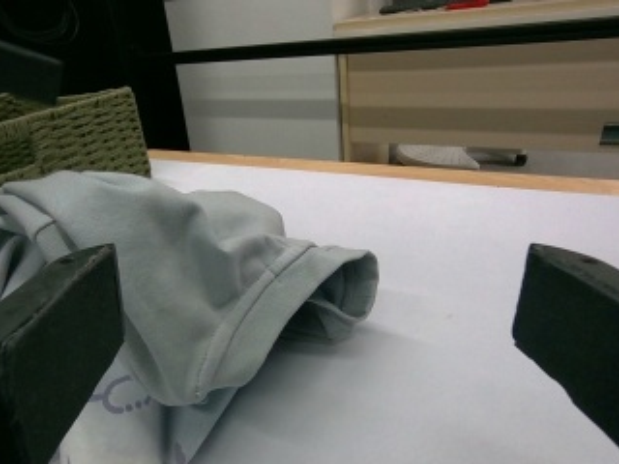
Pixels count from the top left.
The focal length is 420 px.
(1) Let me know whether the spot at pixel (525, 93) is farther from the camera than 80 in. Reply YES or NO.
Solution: NO
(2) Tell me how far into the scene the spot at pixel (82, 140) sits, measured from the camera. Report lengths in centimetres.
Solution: The spot at pixel (82, 140) sits about 45.4 cm away.
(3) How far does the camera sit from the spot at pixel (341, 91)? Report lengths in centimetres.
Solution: Approximately 156.7 cm.
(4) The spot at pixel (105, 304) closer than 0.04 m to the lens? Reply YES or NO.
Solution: NO
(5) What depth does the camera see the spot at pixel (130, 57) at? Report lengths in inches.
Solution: It's 58.2 in away.
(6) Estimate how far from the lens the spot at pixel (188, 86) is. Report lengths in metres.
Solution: 1.761 m or so.
